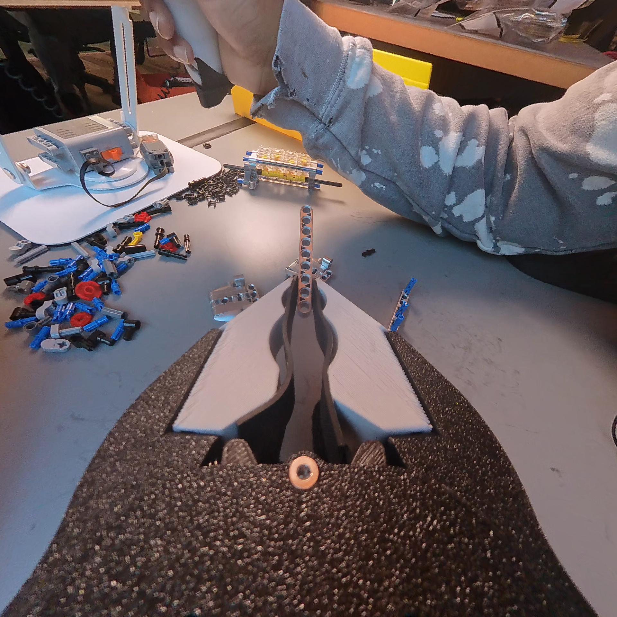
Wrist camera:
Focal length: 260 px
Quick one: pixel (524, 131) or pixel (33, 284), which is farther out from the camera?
Pixel (524, 131).

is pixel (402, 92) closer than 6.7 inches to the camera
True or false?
False.

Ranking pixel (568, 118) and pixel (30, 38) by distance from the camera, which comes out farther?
Pixel (30, 38).

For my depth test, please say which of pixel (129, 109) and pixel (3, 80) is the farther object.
Pixel (3, 80).

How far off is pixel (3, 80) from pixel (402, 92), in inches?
Approximately 73.7 inches.

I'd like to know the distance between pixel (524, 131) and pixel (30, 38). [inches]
Approximately 92.4 inches.

